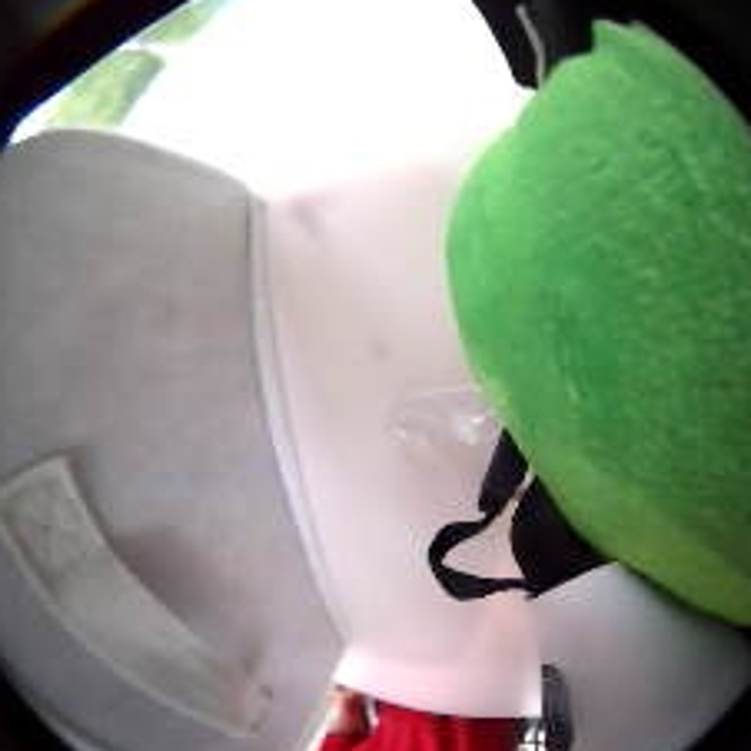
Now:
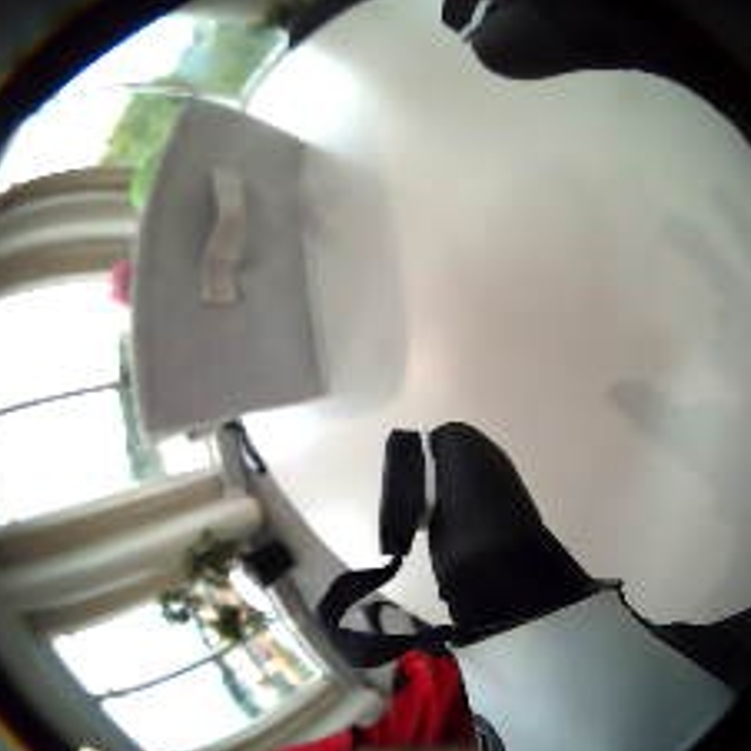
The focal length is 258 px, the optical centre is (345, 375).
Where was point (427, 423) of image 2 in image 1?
[457, 658]
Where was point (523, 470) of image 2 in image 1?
[512, 669]
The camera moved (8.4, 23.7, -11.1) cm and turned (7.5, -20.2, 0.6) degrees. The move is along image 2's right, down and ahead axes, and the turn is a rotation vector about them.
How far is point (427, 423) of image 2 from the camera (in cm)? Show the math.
Same point in image 1: (457, 658)
Lens distortion: too large to triangulate
Depth ≈ 17.1 cm
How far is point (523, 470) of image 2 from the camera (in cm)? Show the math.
Same point in image 1: (512, 669)
Lens distortion: too large to triangulate
Depth ≈ 12.8 cm
